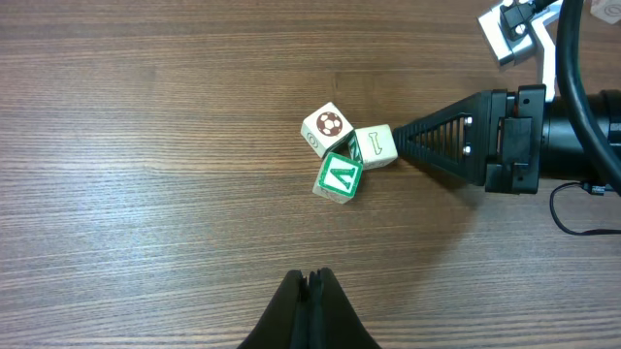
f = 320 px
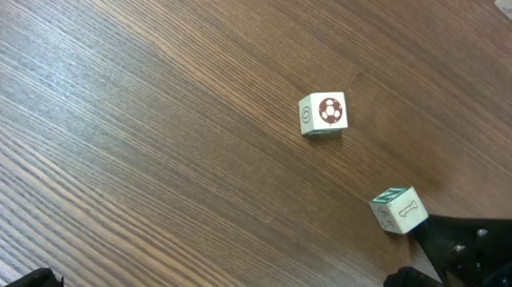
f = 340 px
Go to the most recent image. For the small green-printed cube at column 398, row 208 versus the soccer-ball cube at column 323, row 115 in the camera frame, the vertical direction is down.
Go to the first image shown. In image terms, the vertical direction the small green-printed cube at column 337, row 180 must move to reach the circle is up.
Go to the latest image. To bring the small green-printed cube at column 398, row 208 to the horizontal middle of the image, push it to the left.
